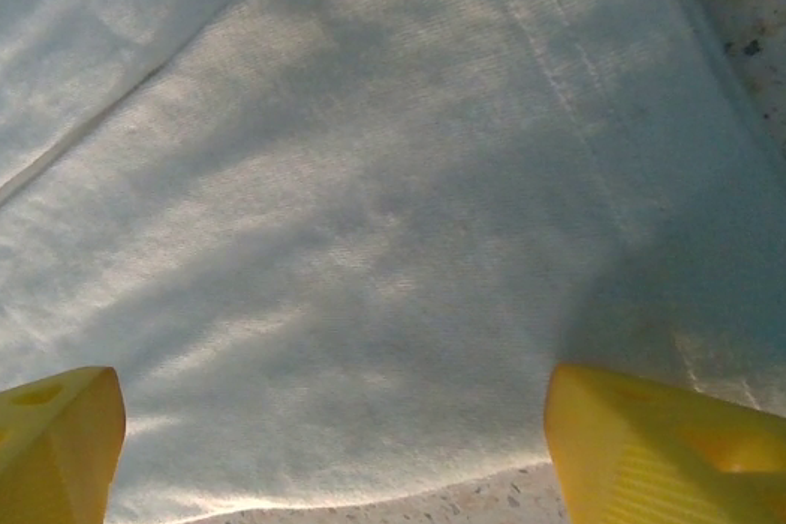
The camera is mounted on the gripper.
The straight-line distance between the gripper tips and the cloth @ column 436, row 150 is 0.047 m.
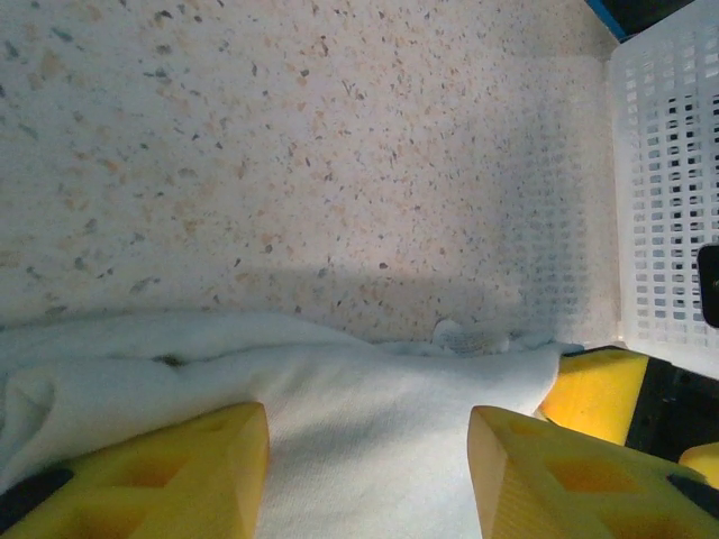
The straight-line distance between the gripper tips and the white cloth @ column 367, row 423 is 0.031 m.
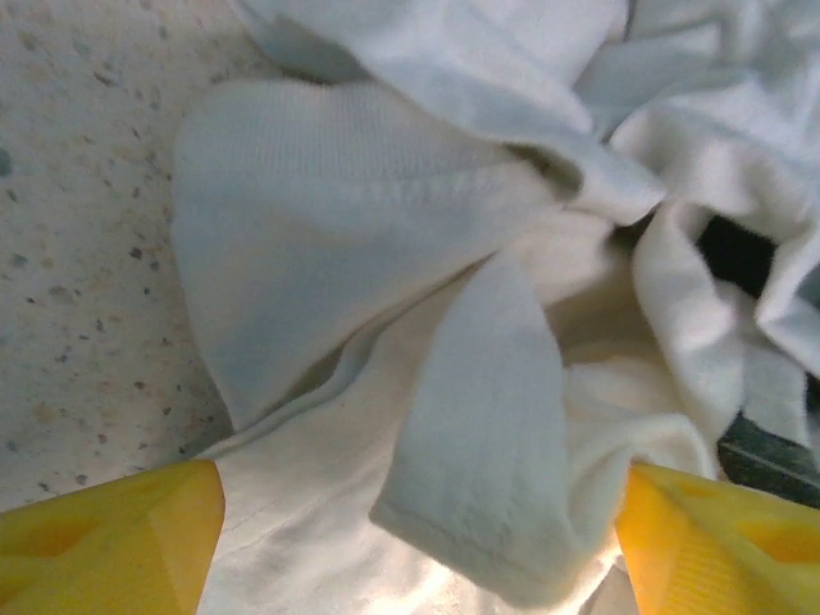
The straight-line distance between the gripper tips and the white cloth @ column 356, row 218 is 0.053 m.
